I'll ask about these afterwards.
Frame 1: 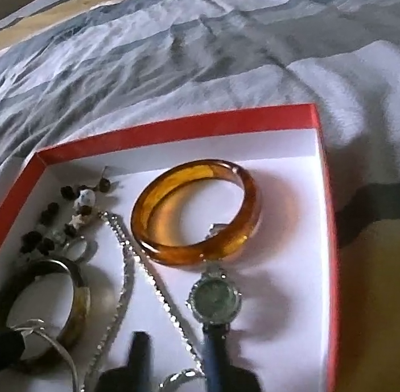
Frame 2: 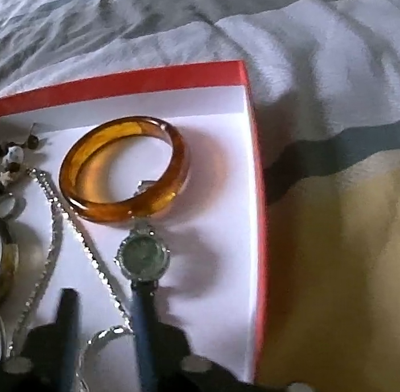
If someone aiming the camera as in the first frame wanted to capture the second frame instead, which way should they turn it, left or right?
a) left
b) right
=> b
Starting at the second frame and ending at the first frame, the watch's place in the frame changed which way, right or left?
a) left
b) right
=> b
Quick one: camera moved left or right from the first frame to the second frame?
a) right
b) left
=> a
